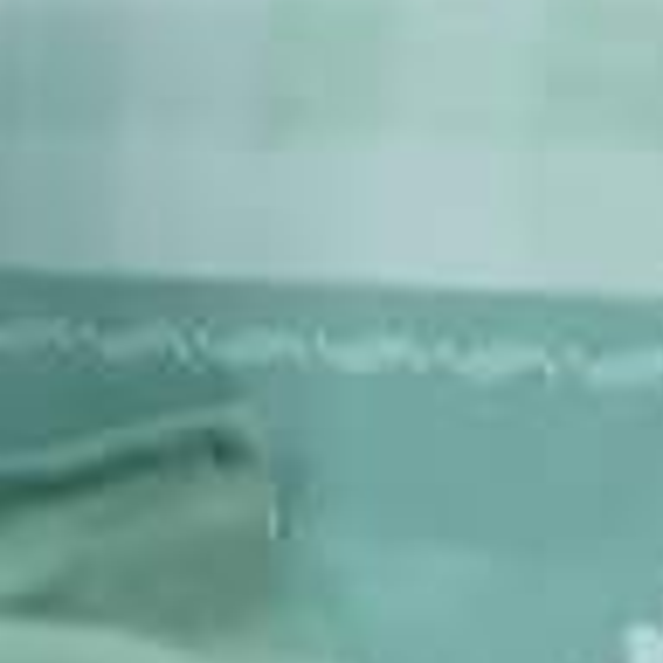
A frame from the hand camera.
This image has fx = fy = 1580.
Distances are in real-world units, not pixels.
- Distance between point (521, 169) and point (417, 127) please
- 3.1 centimeters
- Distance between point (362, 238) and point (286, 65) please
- 5.5 centimeters
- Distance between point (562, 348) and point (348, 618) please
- 9.6 centimeters
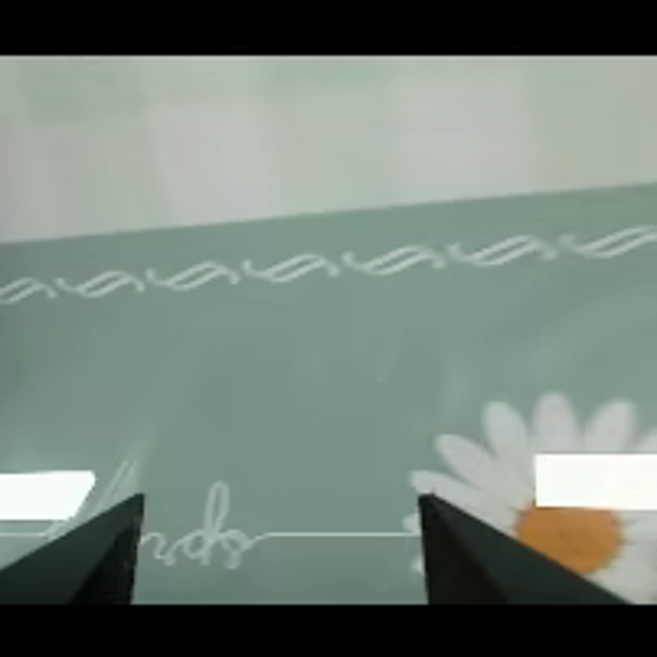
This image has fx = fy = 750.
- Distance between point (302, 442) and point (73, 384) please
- 9.2 centimeters
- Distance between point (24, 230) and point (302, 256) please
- 10.0 centimeters
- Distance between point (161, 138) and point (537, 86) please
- 11.9 centimeters
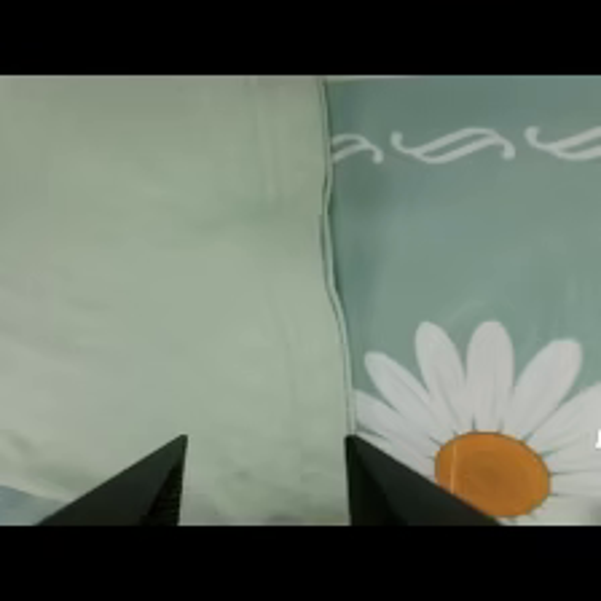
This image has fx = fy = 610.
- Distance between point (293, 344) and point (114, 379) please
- 8.8 centimeters
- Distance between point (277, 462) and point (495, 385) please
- 9.2 centimeters
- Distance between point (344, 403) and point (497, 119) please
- 10.7 centimeters
